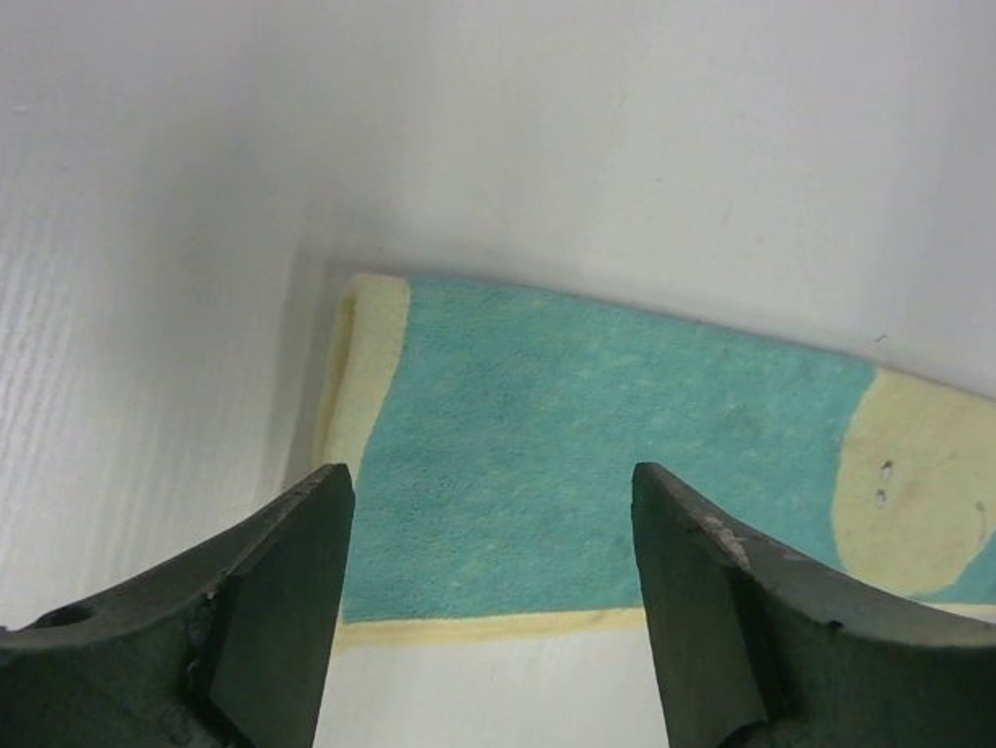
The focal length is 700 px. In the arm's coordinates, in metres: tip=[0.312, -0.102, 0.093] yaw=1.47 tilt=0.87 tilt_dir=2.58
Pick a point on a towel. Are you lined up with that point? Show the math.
Towel: at (510, 390)
Going straight down, the gripper lands at: (369, 421)
Error right in the image ≈ 0.051 m
Error up in the image ≈ 0.007 m
Image right, in the arm's axes = (cos(yaw), sin(yaw)) = (cos(1.47), sin(1.47)) = (0.101, 0.995)
Image up, in the arm's axes = (-sin(yaw), cos(yaw)) = (-0.995, 0.101)
Move = error right × image right + error up × image up = 0.051 × (0.101, 0.995) + 0.007 × (-0.995, 0.101) = (-0.002, 0.051) m
Goal = tip + move = (0.312, -0.102) + (-0.002, 0.051) = (0.310, -0.051) m
Distance to move = √((-0.002)² + 0.051²) = 0.051 m
Lined up (within 0.02 m)? 0.051 ≥ 0.02, so no
